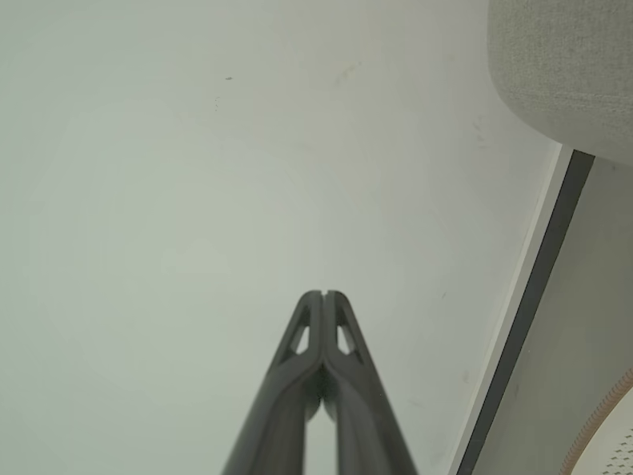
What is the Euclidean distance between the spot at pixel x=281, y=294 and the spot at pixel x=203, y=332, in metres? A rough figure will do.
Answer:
0.17m.
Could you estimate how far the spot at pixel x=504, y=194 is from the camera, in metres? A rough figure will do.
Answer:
0.68m.
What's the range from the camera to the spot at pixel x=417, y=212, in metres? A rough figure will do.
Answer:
0.68m.
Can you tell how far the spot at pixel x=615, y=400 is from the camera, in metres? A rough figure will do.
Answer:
0.39m.
